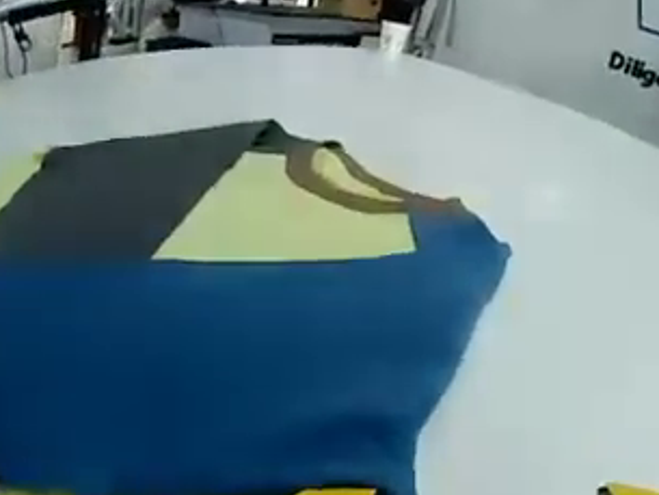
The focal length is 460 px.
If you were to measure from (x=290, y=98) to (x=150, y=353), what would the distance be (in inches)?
16.34

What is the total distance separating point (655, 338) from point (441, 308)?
124 millimetres

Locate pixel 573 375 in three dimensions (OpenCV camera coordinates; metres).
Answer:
(0.102, 0.055, 0.168)

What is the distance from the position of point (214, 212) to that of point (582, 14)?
2671 millimetres

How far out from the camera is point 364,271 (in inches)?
8.39

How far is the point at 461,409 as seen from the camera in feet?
0.50

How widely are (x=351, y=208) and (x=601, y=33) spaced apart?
2.60 m

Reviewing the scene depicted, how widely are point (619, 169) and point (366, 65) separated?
50.4 centimetres

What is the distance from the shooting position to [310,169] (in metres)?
0.32

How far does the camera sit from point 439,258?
22.8cm

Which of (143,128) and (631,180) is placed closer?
(143,128)

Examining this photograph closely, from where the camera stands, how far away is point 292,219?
0.835 ft

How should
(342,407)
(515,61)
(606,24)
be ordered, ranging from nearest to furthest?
(342,407), (606,24), (515,61)

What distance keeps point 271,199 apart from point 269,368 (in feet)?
0.46

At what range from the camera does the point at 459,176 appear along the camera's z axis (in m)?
0.36

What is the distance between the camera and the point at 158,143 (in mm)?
324

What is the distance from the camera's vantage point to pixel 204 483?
0.11 m

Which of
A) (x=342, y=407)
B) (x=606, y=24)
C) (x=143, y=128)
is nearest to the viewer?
(x=342, y=407)

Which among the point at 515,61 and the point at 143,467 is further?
the point at 515,61

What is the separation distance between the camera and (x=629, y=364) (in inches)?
6.89

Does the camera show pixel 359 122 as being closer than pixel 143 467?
No

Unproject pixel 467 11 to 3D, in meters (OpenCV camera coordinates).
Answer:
(0.745, -1.464, 2.452)

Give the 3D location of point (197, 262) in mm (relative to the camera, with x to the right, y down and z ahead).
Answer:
(-63, 6, 210)
